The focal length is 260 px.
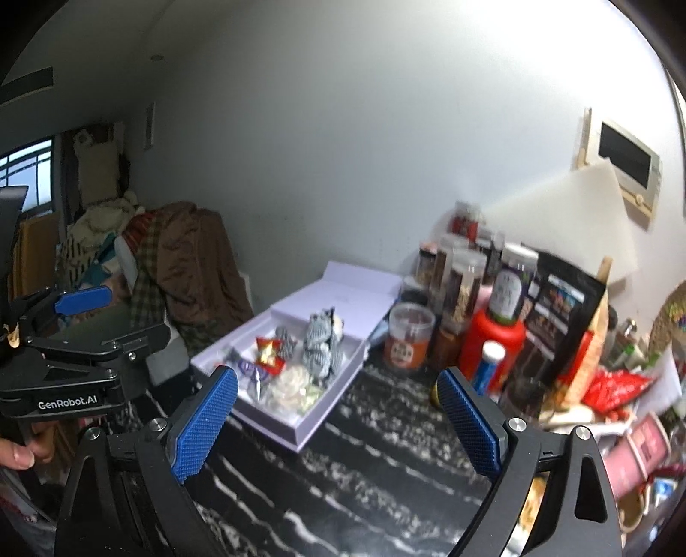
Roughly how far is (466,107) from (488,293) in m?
0.410

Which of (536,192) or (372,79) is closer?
(536,192)

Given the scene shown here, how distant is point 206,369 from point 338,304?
0.312 m

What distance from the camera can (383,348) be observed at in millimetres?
546

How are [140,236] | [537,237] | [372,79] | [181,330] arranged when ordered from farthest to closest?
[181,330] > [140,236] > [372,79] > [537,237]

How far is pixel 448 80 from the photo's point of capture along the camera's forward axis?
41.7 centimetres

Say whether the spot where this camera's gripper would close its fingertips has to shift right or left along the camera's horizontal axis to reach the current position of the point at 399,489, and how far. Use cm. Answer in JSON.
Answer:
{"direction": "right", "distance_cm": 7.8}

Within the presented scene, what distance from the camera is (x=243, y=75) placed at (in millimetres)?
720

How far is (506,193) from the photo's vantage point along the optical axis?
1.480ft

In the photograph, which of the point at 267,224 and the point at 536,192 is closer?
the point at 536,192

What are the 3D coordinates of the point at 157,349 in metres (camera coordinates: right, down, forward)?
(-0.116, 0.036, 0.137)

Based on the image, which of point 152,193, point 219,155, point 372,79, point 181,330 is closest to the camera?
point 372,79

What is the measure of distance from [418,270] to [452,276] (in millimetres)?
183

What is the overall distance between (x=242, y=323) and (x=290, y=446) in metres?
0.768

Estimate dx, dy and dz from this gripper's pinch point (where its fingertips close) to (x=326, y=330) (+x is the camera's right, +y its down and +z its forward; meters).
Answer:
(-0.022, 0.025, 0.303)

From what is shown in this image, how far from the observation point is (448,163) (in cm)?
50.6

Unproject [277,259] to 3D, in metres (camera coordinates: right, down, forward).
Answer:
(-0.221, -0.119, 0.927)

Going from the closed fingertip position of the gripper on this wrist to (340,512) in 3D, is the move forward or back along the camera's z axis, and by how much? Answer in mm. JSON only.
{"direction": "forward", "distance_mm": 109}

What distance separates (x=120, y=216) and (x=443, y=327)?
2209mm

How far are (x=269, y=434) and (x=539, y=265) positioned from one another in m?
0.524

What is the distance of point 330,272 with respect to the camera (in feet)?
2.423

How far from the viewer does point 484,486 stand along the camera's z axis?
252 millimetres

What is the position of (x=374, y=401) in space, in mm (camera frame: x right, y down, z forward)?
(59, 182, 415)

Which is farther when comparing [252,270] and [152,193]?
[152,193]

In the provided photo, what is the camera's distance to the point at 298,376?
1.282ft

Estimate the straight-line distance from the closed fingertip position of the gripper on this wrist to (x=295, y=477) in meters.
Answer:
0.261

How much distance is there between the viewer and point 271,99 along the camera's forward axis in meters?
0.698
